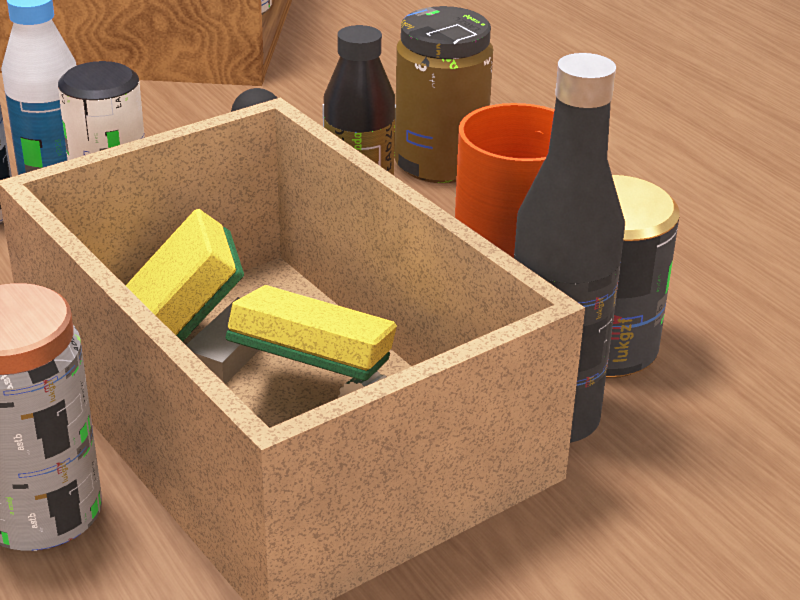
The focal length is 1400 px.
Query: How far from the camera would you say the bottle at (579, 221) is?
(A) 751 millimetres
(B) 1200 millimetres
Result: A
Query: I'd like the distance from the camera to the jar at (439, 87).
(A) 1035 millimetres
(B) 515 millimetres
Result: A
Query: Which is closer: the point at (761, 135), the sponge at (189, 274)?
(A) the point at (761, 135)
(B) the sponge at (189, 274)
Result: B
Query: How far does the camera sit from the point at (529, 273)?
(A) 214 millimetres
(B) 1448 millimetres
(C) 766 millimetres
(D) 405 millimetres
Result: C
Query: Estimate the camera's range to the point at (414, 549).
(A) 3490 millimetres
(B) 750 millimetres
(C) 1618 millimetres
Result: B
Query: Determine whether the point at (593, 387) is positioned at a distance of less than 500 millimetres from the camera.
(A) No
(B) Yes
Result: A
